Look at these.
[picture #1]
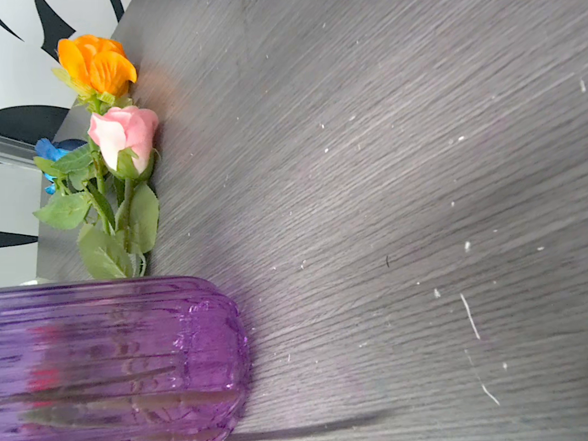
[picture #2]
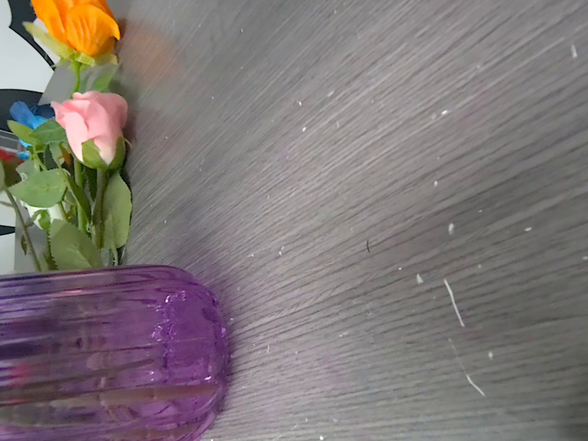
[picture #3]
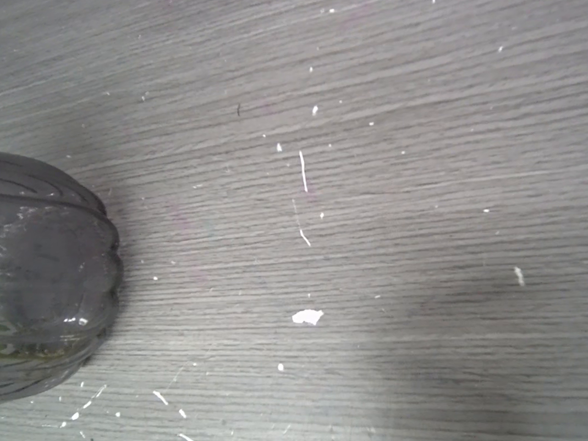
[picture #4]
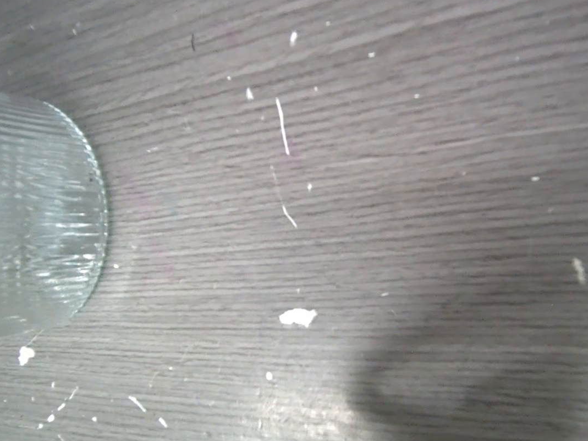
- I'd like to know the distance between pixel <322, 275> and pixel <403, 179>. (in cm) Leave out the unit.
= 3.7
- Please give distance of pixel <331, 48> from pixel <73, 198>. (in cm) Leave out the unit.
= 10.4
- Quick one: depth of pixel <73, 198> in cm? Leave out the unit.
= 15.1
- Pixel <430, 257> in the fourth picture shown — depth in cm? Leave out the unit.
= 9.8
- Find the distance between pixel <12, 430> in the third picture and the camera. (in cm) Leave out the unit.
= 21.4
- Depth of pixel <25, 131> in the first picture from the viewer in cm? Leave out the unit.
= 77.3
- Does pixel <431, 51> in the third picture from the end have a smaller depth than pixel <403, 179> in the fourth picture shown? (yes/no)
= no
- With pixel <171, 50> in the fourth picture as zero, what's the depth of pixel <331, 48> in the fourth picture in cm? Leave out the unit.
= -3.0
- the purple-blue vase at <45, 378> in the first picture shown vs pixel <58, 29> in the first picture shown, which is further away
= pixel <58, 29> in the first picture shown
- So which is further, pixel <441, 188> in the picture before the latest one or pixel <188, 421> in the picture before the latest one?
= pixel <188, 421> in the picture before the latest one
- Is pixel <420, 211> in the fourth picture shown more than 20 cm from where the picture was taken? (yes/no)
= no
